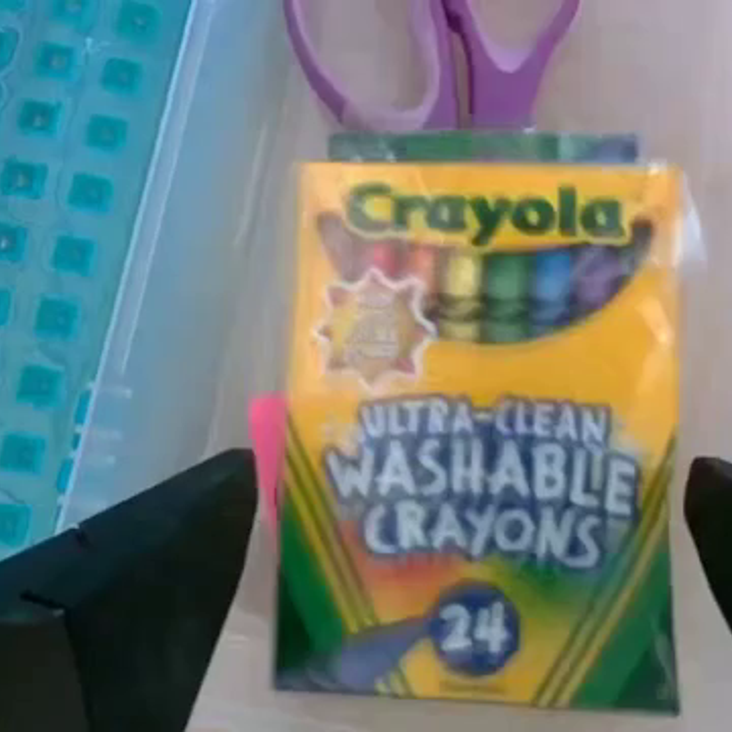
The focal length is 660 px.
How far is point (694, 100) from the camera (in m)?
0.167
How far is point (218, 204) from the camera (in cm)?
16.9
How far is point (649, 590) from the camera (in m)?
0.112
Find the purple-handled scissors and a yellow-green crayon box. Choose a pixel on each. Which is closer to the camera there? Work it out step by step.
Purple-handled scissors: pixel (509, 72), depth ≈ 16.3 cm
Yellow-green crayon box: pixel (476, 590), depth ≈ 11.3 cm
Compare the depths: 11.3 < 16.3
Answer: yellow-green crayon box
